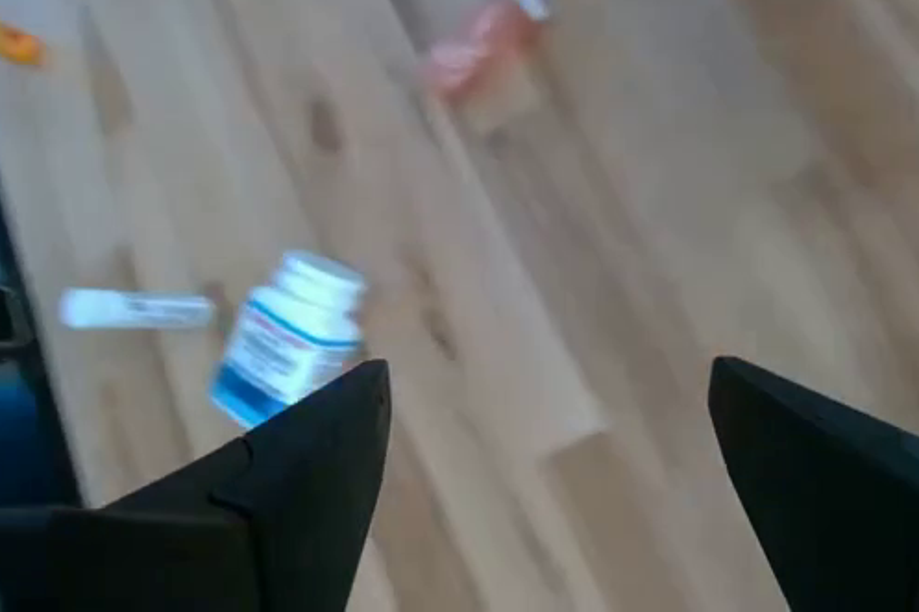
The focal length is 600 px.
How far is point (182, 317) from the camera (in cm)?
32.4
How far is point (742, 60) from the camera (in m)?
0.247
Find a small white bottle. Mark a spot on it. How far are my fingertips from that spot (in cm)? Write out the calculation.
Where the fingertips would meet: at (561, 383), depth ≈ 10.9 cm
Small white bottle: at (294, 342), depth ≈ 27.3 cm
Forward = object depth − fingertip depth = 27.3 − 10.9 = 16.4 cm
Right of the fingertips ≈ -10.6 cm
Down from the fingertips ≈ 1.0 cm
Straight-line distance = √(forward² + right² + down²) = √(16.4² + (-10.6)² + 1.0²) = 19.6 cm
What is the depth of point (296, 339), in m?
0.273
